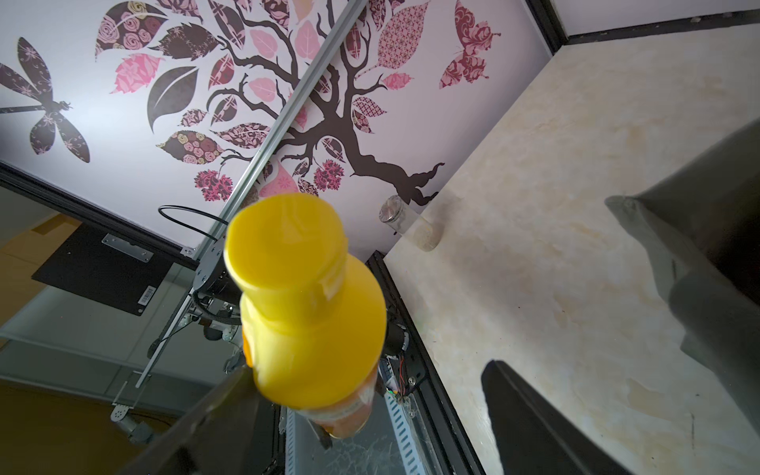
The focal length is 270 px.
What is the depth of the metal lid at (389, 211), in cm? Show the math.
Real span ≈ 6.8 cm
Edges: (383, 222), (398, 196)
Apparent span = √((398 − 383)² + (222 − 196)²) = 30 px
Distance from the camera = focal length × real span ÷ apparent span = 270 × 6.8 ÷ 30 = 61.2 cm
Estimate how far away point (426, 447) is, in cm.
45.9
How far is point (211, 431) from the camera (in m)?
0.070
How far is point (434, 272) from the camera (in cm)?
64.2
